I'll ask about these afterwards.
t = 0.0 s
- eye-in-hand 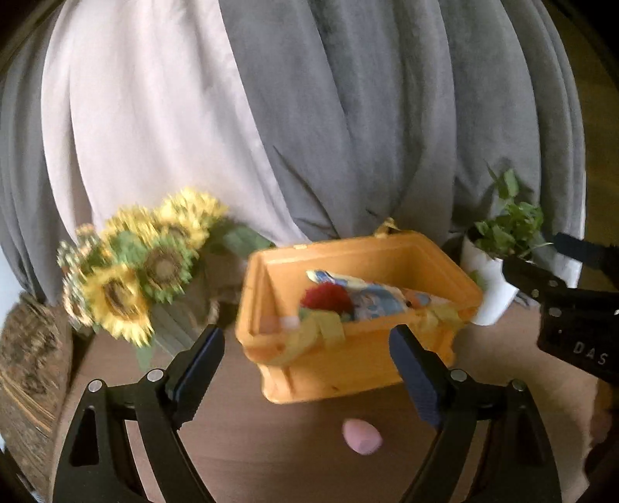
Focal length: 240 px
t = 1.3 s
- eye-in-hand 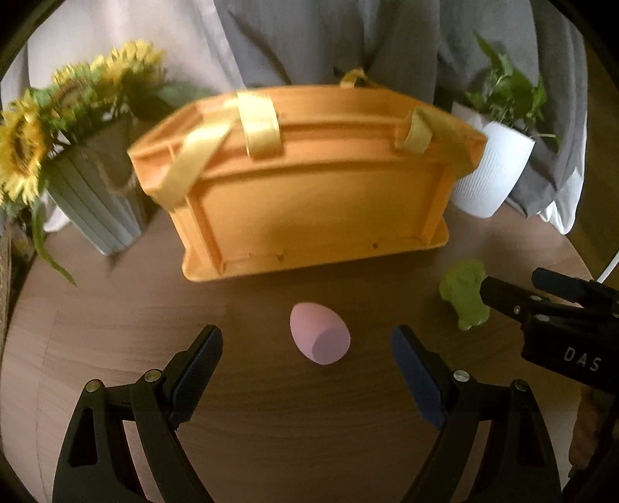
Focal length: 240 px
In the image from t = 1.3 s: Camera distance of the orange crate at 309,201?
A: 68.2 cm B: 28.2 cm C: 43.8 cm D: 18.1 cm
D: 18.1 cm
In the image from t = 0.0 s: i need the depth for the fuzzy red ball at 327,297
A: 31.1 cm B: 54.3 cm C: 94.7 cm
A: 31.1 cm
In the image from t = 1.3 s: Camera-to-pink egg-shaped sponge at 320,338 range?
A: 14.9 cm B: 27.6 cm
A: 14.9 cm
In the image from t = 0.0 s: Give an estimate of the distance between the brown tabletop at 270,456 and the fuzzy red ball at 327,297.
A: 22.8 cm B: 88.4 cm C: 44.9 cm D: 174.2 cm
A: 22.8 cm
